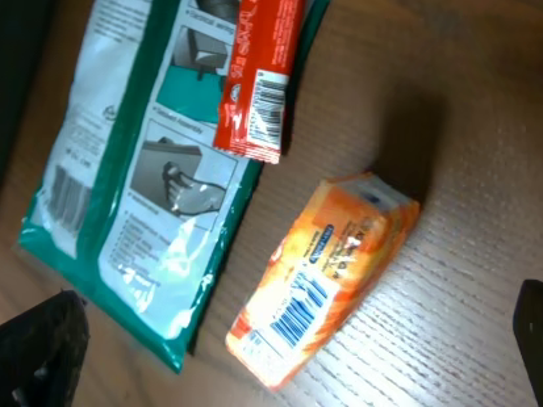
To line up with the gripper, the green package should be shifted sideways, as seen in the image, to the right.
In image coordinates, the red-and-white packet @ x=249, y=133 lies on the following side of the gripper: left.
The horizontal direction the red-and-white packet @ x=249, y=133 must move in the image to reach the orange packet @ x=339, y=247 is right.
the depth move for the green package to reach the orange packet @ x=339, y=247, relative to the camera, is closer
For the red-and-white packet @ x=249, y=133 versus the green package in the camera frame, the vertical direction is up.
the depth move for the red-and-white packet @ x=249, y=133 to reach the orange packet @ x=339, y=247, relative to the camera, is closer
the on-screen vertical direction for getting the red-and-white packet @ x=249, y=133 to the orange packet @ x=339, y=247 is down
